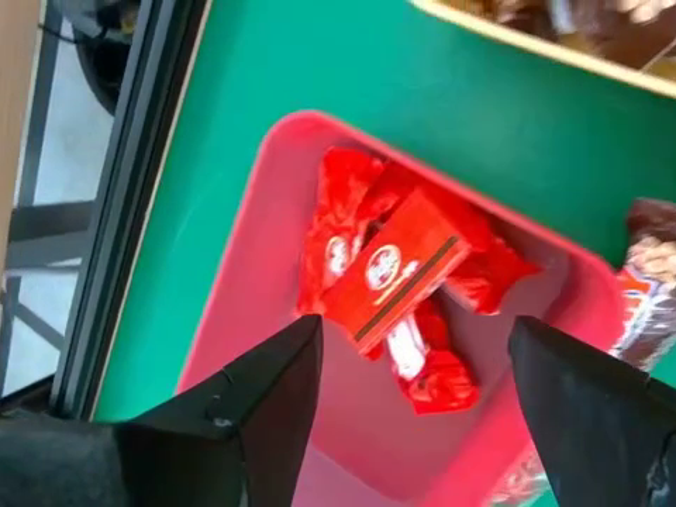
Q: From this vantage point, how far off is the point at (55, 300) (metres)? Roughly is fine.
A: 1.71 m.
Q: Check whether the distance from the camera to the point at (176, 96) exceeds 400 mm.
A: No.
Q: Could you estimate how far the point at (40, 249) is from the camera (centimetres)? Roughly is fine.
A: 72 cm.
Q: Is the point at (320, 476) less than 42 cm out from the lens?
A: Yes.
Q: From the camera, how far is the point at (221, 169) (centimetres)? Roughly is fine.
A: 25 cm.
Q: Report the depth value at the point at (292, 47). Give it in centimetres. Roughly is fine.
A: 22 cm.
